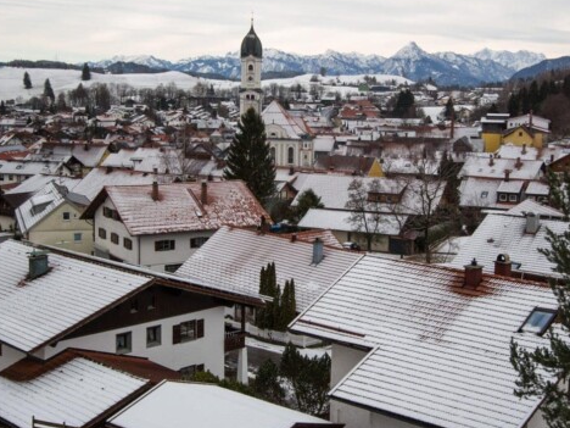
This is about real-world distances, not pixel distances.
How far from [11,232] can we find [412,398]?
55.4 meters

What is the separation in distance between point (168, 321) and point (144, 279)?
7.48ft

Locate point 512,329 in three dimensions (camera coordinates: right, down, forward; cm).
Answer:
(583, 297, 1775)

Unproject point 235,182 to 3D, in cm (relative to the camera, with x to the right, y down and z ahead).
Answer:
(-349, -225, 4910)

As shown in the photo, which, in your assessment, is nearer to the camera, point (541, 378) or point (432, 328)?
point (541, 378)

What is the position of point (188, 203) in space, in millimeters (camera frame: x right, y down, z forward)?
(-6303, -722, 45202)

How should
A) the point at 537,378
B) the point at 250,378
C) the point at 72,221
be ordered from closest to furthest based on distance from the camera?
the point at 537,378, the point at 250,378, the point at 72,221

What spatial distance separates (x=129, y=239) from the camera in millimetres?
42028

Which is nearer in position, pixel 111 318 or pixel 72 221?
pixel 111 318

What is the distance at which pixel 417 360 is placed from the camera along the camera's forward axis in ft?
58.0

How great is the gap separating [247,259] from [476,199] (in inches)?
1316

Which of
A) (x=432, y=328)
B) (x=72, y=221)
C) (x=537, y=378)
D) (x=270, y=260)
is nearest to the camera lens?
(x=537, y=378)

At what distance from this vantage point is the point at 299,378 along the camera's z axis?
2096 cm

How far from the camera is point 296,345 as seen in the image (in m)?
31.6

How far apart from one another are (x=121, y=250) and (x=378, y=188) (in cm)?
2427

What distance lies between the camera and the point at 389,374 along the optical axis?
17.4 m

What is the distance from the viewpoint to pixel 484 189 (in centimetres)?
6335

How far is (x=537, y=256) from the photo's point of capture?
35308mm

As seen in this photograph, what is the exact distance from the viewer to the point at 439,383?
55.0ft

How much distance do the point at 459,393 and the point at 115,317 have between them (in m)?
11.6

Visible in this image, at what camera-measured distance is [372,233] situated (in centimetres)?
5265

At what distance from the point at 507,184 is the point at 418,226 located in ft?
50.4

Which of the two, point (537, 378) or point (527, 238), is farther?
point (527, 238)
